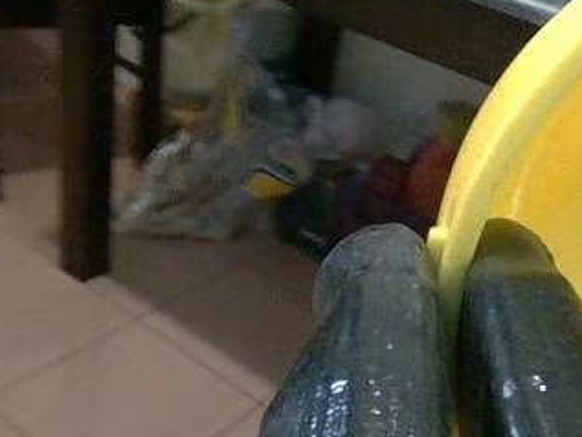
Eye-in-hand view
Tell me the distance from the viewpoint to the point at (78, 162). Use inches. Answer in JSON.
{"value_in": 48.7}
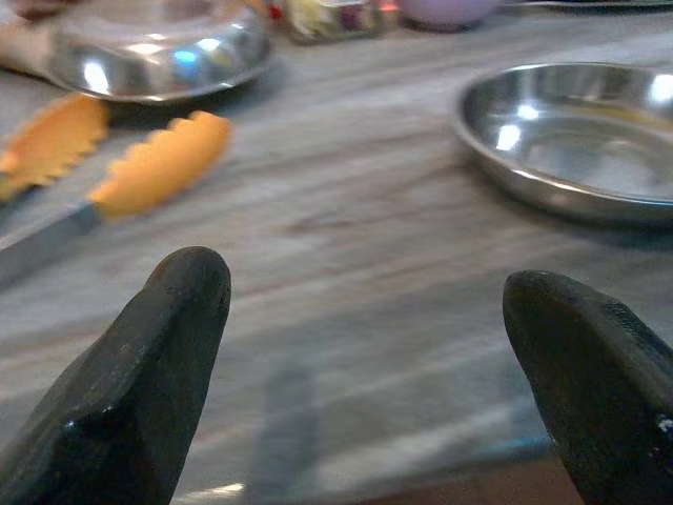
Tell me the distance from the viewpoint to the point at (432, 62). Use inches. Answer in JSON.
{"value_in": 13.8}
